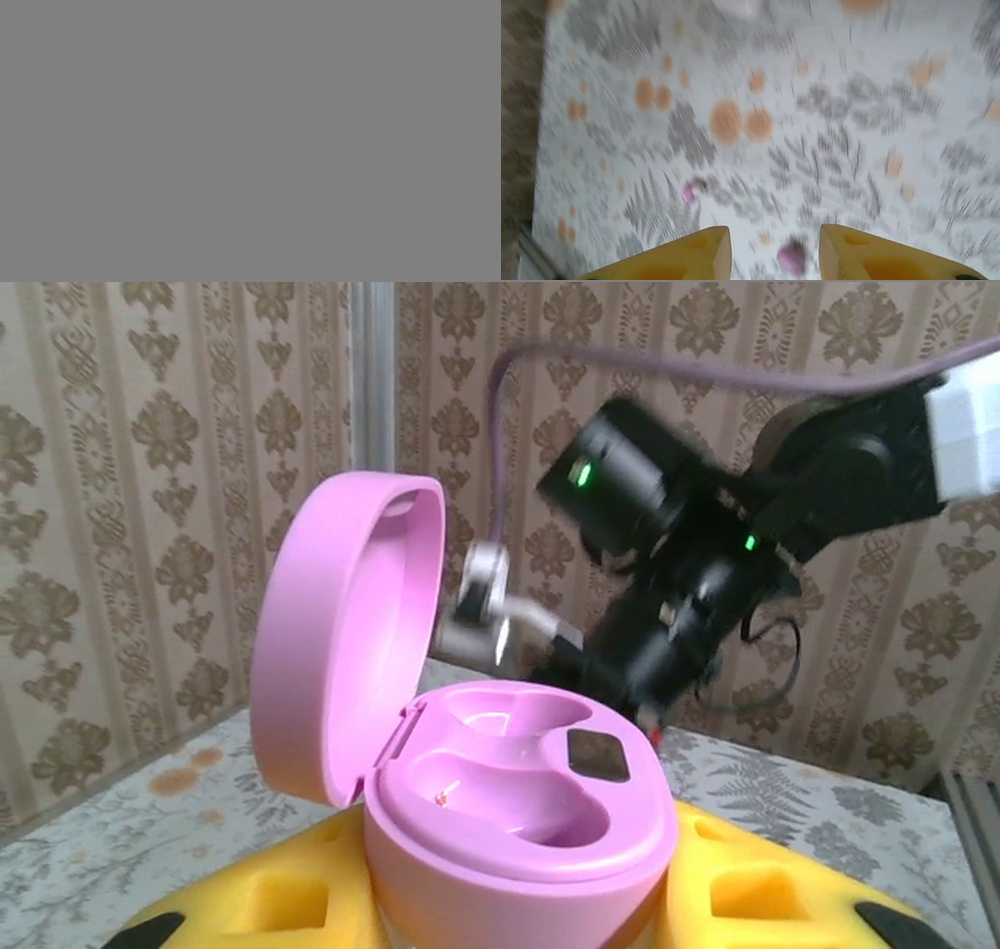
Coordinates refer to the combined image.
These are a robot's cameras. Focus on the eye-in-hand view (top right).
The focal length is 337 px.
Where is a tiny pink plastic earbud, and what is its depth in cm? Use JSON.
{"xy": [792, 257], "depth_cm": 26.4}
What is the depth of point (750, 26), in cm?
30.3
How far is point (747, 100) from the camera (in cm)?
30.3
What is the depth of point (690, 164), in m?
0.35
